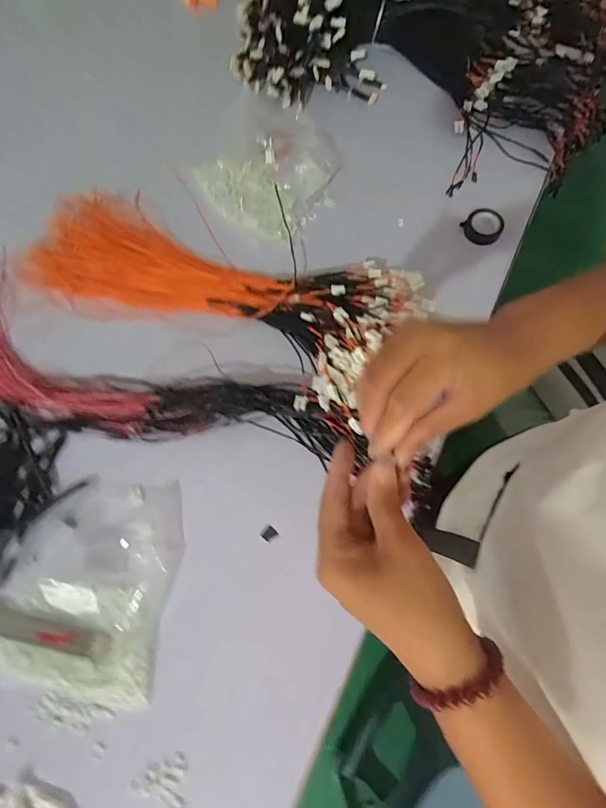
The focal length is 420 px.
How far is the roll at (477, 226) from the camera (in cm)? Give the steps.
Opposite edges: (459, 225), (504, 225)
Actual span ≈ 7.2 cm
Apparent span = 504 − 459 = 45 px
Distance = focal length × actual span ÷ apparent span = 420 × 7.2 ÷ 45 = 67.2 cm
